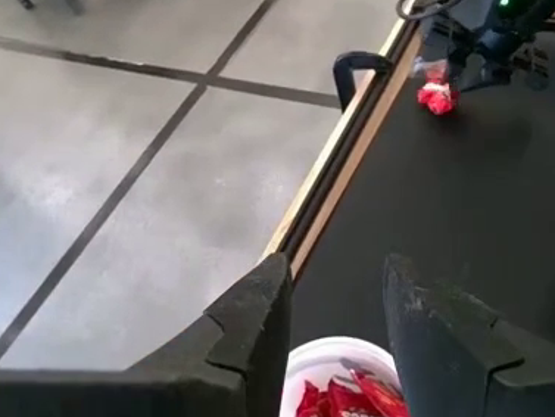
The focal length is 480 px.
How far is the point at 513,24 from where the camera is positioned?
516mm

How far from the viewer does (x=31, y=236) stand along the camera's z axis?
2.106m

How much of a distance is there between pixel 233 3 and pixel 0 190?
5.231 ft

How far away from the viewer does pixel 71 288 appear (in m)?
1.869

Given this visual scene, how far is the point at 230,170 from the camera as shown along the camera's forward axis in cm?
197.6

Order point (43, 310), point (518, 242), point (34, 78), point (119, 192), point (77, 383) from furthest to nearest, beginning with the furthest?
1. point (34, 78)
2. point (119, 192)
3. point (43, 310)
4. point (518, 242)
5. point (77, 383)

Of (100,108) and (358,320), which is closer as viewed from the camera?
(358,320)

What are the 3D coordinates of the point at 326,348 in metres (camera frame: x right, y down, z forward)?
(0.045, 0.127, 0.436)

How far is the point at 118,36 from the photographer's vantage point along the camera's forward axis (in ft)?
9.589

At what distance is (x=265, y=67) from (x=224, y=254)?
102.7cm

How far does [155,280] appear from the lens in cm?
177.2

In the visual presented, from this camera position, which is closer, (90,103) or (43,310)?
(43,310)

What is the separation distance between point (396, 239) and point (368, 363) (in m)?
0.207

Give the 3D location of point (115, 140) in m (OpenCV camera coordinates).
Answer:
(-0.781, -0.329, 2.331)

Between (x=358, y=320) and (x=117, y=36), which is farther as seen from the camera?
(x=117, y=36)

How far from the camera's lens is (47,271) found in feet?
6.424

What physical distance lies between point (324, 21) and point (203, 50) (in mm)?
663

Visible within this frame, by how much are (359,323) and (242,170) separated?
1455 mm

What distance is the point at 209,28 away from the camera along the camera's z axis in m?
2.659

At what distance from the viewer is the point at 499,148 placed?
620 millimetres

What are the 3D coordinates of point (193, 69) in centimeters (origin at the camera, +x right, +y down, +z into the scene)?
(-43.3, -71.9, 247.5)

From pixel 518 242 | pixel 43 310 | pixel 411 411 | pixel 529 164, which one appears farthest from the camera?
pixel 43 310

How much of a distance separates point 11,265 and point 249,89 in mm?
1286
